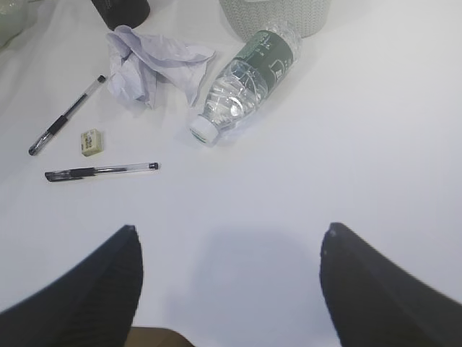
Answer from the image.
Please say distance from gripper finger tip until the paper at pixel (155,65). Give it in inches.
15.2
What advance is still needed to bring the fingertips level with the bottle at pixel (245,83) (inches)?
11.8
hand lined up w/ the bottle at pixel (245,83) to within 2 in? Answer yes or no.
Yes
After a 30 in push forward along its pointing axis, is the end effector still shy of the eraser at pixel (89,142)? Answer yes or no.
No
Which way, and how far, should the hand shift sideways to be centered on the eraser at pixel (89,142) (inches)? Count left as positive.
6.8
